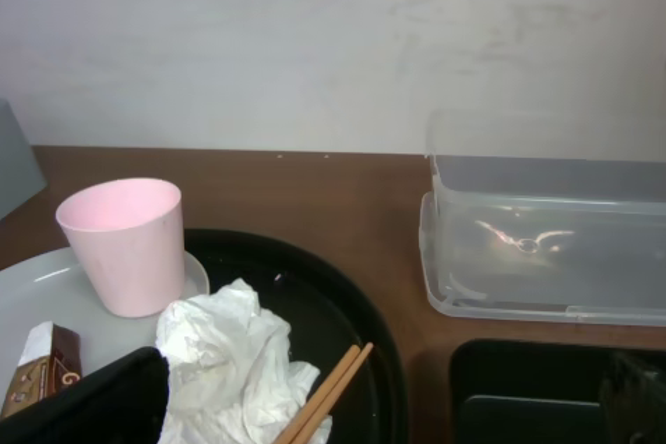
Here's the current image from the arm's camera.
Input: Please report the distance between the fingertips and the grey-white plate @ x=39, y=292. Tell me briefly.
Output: I'd put it at 375 millimeters.
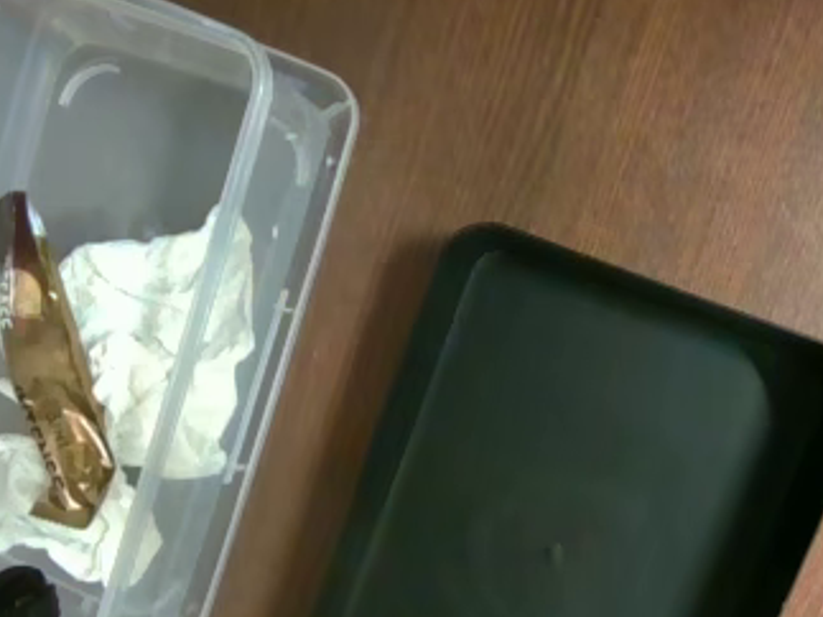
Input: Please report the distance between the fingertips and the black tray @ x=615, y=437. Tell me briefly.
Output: I'd put it at 300 millimeters.
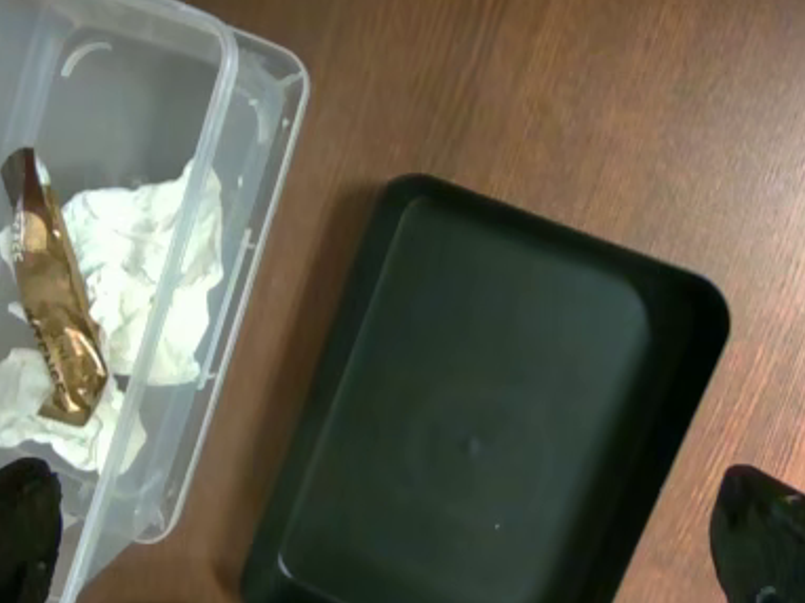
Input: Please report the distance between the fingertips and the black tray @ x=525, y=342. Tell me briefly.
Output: I'd put it at 300 millimeters.
